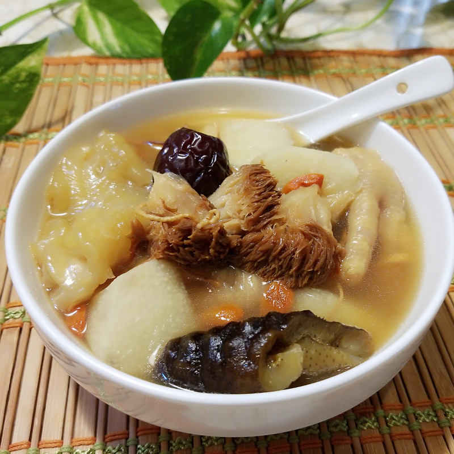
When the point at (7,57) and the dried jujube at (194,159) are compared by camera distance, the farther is the point at (7,57).
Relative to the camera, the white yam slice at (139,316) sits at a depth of 22 centimeters.
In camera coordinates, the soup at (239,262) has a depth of 24 centimeters.
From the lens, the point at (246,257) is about 24 centimeters away.
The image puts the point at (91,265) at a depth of 23 centimeters.
